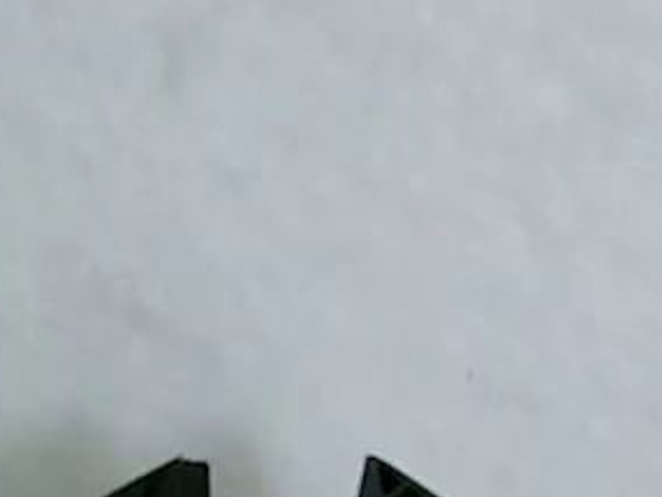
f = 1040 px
**Question:** Tell me the distance from the camera to the spot at (12, 246). No need to be exact.
**Answer:** 15 cm

**Question:** What's the distance to the spot at (54, 172) from the camera position? No need to be exact.
**Answer:** 15 cm

**Question:** What depth does the camera see the spot at (170, 213) at? No need to be exact.
**Answer:** 15 cm

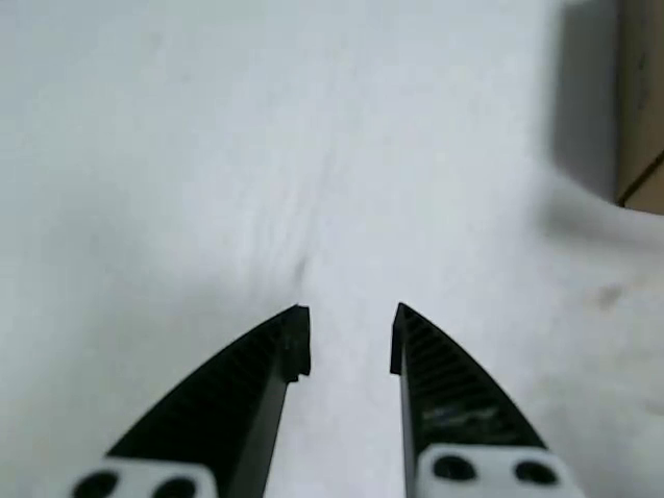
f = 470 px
**Question:** Tell me the distance from the camera to the spot at (581, 155). No need to be exact.
**Answer:** 21 cm

**Question:** What's the distance to the spot at (76, 370) from the camera position? No need to be exact.
**Answer:** 19 cm

**Question:** What depth does the camera see the spot at (335, 362) at? No need to be exact.
**Answer:** 18 cm

